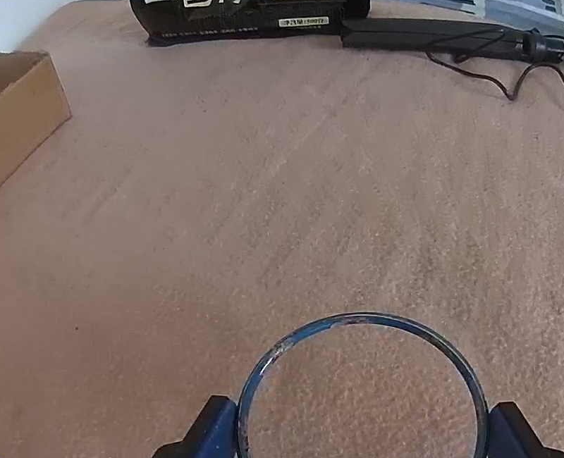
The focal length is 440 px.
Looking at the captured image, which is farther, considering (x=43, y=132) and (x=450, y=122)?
(x=43, y=132)

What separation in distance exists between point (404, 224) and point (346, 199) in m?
0.035

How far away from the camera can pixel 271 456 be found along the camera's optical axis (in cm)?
14.5

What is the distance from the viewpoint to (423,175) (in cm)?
23.7

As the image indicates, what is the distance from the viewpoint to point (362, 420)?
0.490 feet

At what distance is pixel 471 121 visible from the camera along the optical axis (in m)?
0.271

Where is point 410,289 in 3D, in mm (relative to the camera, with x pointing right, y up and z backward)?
(57, -27, -186)

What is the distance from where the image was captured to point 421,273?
0.191 m

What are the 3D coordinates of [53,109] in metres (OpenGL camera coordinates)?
(-0.198, 0.106, -0.326)

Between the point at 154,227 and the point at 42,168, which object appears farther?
the point at 42,168

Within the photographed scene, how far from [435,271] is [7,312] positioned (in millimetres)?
231

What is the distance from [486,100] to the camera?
29.0 cm

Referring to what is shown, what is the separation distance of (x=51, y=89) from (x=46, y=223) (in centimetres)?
13.6

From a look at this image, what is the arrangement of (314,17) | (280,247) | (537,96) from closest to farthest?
1. (280,247)
2. (537,96)
3. (314,17)

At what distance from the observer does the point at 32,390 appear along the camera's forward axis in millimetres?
175

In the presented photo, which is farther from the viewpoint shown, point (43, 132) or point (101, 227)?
point (43, 132)

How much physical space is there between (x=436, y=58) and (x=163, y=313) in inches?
11.77

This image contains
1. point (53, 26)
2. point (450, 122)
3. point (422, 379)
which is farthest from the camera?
point (53, 26)

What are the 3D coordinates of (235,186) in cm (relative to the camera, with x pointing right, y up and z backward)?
(-2.7, 2.4, -24.7)

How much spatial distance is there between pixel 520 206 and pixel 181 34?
1.197ft

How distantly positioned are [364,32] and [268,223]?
0.216m

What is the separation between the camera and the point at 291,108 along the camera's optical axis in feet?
0.977

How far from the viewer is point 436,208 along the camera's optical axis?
21.7 cm
